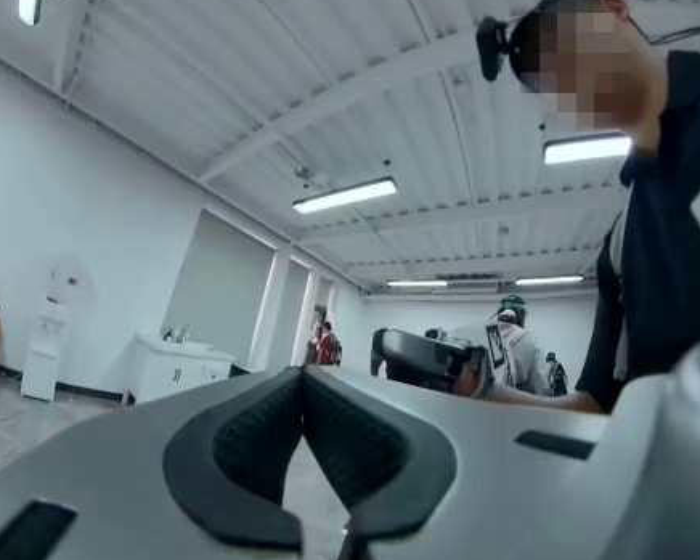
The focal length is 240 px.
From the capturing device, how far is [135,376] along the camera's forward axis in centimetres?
181.0

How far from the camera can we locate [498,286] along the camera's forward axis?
14.796 ft

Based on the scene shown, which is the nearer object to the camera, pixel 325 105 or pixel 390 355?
pixel 390 355

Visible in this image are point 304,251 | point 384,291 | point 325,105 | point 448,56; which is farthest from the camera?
point 384,291

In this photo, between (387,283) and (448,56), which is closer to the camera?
(448,56)

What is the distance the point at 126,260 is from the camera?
6.274 ft

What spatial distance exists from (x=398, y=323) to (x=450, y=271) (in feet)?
4.661

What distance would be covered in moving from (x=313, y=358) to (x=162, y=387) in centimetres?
290.9

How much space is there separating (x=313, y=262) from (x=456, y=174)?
3.191 meters

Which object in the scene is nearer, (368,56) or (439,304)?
(368,56)

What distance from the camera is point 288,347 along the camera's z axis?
436.3cm

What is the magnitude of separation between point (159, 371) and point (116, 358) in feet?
2.032

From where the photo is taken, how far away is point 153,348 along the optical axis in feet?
5.869

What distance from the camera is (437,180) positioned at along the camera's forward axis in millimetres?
2483

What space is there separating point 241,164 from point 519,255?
4.532 metres

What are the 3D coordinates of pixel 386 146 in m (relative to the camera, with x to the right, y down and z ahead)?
(0.374, -1.228, 2.087)

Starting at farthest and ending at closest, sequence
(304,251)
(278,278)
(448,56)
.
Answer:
(304,251) → (278,278) → (448,56)

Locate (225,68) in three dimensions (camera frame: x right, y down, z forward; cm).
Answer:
(-88.8, -162.7, 127.8)

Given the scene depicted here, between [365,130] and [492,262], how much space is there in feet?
11.089

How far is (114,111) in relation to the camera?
142.9 centimetres

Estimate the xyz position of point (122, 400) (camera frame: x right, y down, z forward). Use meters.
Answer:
(-2.327, 1.405, 1.797)

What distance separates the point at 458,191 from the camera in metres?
2.624

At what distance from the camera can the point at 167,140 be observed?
2011 mm
